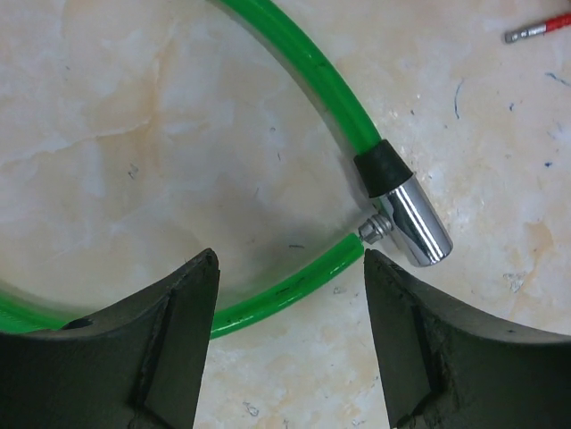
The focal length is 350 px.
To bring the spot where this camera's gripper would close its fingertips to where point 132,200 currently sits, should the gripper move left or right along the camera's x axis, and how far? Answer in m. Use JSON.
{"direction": "left", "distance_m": 0.073}

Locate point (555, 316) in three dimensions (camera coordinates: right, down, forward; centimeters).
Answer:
(14.4, 5.5, 18.7)

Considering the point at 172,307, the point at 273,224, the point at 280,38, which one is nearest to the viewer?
the point at 172,307

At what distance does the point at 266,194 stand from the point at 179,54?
0.234ft

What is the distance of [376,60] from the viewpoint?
0.157m

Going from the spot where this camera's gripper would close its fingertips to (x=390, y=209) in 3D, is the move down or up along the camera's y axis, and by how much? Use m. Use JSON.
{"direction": "up", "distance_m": 0.021}

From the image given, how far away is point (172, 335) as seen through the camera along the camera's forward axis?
3.65 inches

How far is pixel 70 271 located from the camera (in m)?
0.163

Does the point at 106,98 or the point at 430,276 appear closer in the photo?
the point at 106,98

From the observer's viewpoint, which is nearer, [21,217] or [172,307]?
[172,307]

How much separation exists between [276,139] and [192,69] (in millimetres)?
47

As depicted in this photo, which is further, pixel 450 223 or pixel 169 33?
pixel 450 223

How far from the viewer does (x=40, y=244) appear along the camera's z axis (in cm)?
16.0

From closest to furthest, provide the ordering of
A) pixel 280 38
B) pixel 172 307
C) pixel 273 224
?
pixel 172 307, pixel 280 38, pixel 273 224

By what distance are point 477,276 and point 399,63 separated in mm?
114

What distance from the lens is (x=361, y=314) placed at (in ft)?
0.583

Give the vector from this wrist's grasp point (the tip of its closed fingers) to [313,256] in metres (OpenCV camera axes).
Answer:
(0.010, 0.001, 0.021)

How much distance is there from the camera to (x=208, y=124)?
0.156 meters

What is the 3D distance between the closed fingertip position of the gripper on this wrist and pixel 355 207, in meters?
0.042

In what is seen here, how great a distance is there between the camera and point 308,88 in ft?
0.513

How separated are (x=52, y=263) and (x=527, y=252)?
0.773ft

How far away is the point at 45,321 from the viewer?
0.163m

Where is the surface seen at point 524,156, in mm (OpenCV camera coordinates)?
(115, -29, 170)

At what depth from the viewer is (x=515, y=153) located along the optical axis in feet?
0.555

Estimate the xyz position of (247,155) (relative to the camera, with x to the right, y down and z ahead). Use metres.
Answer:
(-0.019, -0.027, 0.160)

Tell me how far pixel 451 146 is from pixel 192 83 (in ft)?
0.406

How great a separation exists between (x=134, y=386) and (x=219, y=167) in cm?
10.6
